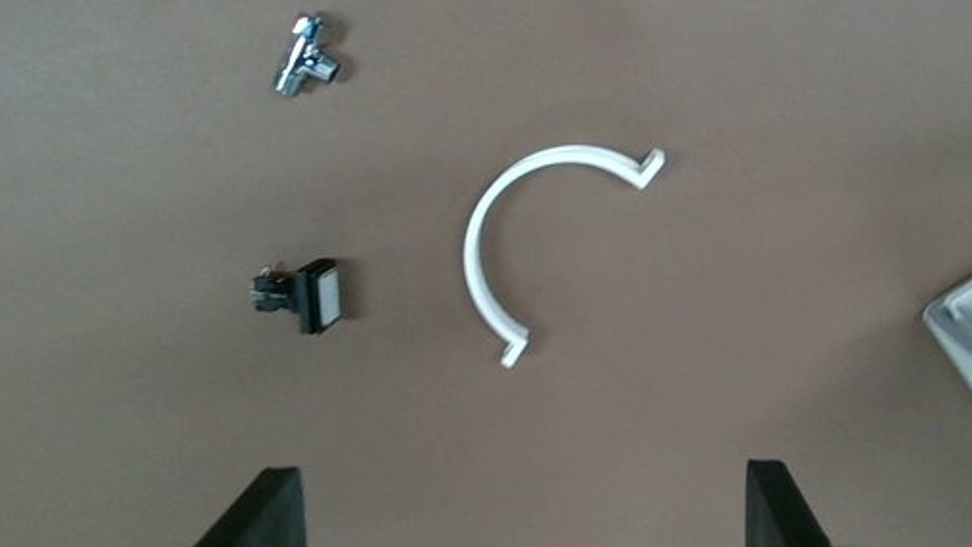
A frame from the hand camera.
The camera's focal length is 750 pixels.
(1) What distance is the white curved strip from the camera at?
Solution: ~540 mm
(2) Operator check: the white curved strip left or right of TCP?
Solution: Right
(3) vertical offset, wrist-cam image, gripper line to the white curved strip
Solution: Up by 45 mm
